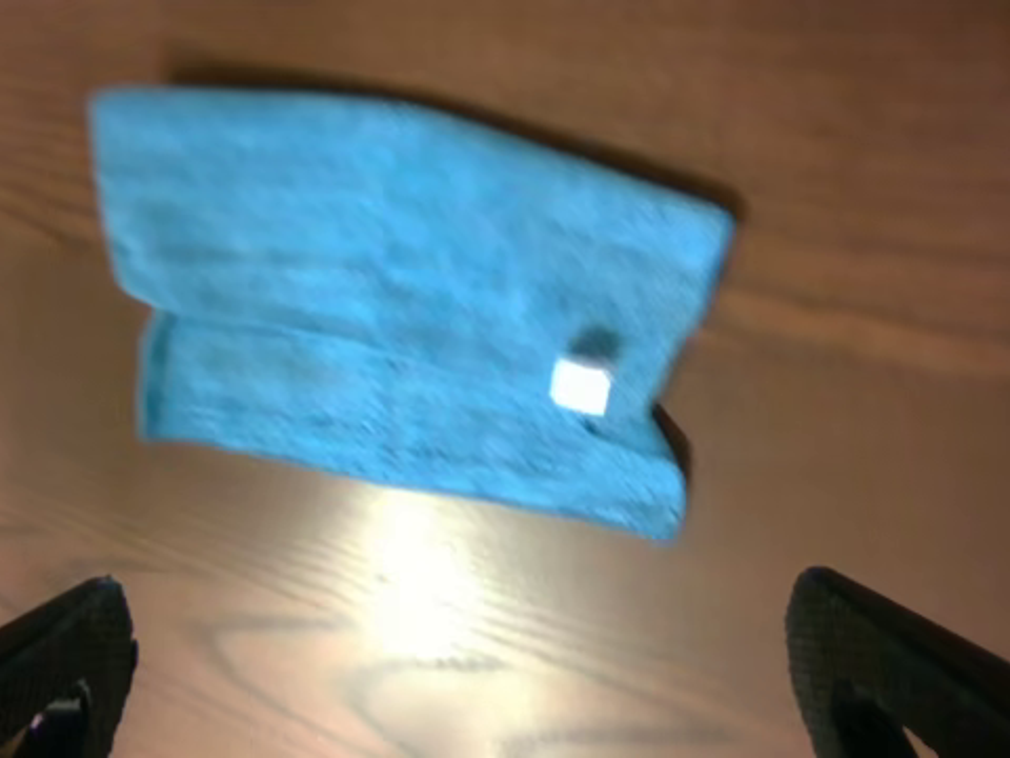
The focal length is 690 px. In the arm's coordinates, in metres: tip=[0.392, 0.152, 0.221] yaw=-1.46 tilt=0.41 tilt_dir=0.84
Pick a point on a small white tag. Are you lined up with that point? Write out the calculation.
Small white tag: pixel (579, 392)
Spot straight below the gripper: (582, 401)
Error right in the picture ≈ -0.002 m
Error up in the picture ≈ 0.003 m
Picture right, in the arm's axes = (cos(yaw), sin(yaw)) = (cos(-1.46), sin(-1.46)) = (0.111, -0.994)
Picture up, in the arm's axes = (-sin(yaw), cos(yaw)) = (0.994, 0.111)
Move = error right * picture right + error up * picture up = -0.002 * (0.111, -0.994) + 0.003 * (0.994, 0.111) = (0.003, 0.002) m
Target = tip + move = (0.392, 0.152) + (0.003, 0.002) = (0.395, 0.154) m
Length of the move = sqrt(0.003^2 + 0.002^2) = 0.004 m
Lined up (within 0.02 m)? 0.004 < 0.02, so yes
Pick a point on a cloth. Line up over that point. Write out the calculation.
Cloth: pixel (373, 253)
Spot straight below the gripper: (582, 401)
Error right in the picture ≈ -0.101 m
Error up in the picture ≈ 0.064 m
Picture right, in the arm's axes = (cos(yaw), sin(yaw)) = (cos(-1.46), sin(-1.46)) = (0.111, -0.994)
Picture up, in the arm's axes = (-sin(yaw), cos(yaw)) = (0.994, 0.111)
Move = error right * picture right + error up * picture up = -0.101 * (0.111, -0.994) + 0.064 * (0.994, 0.111) = (0.052, 0.107) m
Target = tip + move = (0.392, 0.152) + (0.052, 0.107) = (0.444, 0.259) m
Length of the move = sqrt(0.052^2 + 0.107^2) = 0.119 m
Lined up before moving (within 0.02 m)? 0.119 >= 0.02, so no
